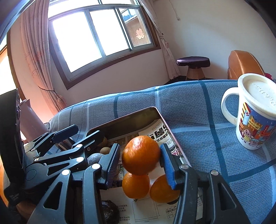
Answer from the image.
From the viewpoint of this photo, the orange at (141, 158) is 8.6 centimetres away.
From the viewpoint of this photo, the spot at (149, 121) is 21.4 centimetres away.
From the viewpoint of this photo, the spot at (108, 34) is 114.3 centimetres away.
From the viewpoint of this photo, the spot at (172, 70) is 199.6 centimetres away.
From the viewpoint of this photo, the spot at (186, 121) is 18.9 centimetres away.
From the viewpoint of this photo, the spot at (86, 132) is 27.8 centimetres away.
